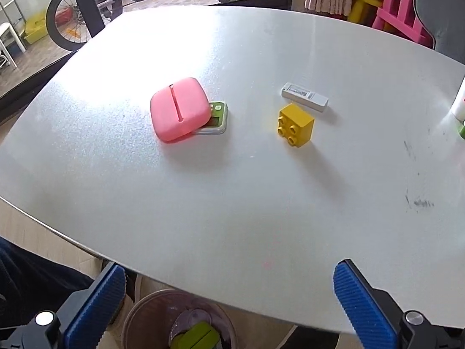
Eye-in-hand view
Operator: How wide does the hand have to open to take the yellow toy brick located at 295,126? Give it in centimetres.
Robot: Maybe 4.1 centimetres.
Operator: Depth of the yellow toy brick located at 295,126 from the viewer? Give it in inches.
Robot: The yellow toy brick located at 295,126 sits about 9.4 inches away.
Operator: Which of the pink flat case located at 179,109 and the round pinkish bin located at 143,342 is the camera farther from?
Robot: That's the round pinkish bin.
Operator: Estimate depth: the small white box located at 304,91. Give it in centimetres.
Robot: I'd estimate 29.0 centimetres.
